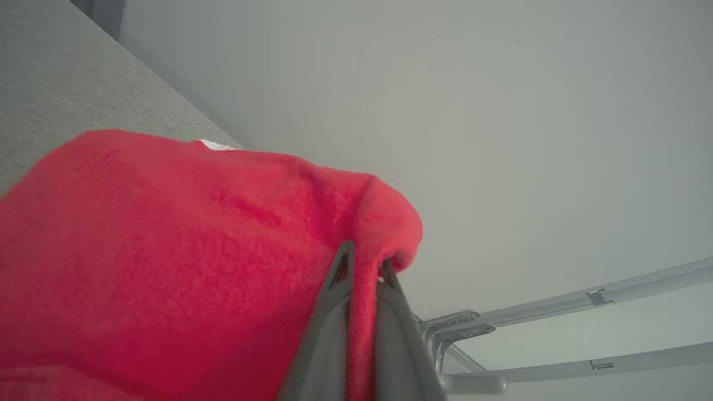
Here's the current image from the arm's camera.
Looking at this photo, what's the depth of pixel column 248, row 66? Tell me briefly. Answer: Somewhere near 42.4cm.
Looking at this photo, what's the depth of pixel column 87, row 83? Tell me briefly. Answer: Somewhere near 18.0cm.
Looking at this photo, what's the depth of pixel column 300, row 34? Tell me briefly. Answer: Somewhere near 38.0cm.
Looking at this photo, what's the depth of pixel column 98, row 90? Tell me briefly. Answer: Somewhere near 18.4cm.
Looking at this photo, what's the depth of pixel column 298, row 15? Tell me briefly. Answer: Somewhere near 36.6cm.
Looking at this photo, what's the depth of pixel column 269, row 116? Tell me briefly. Answer: Somewhere near 46.6cm.
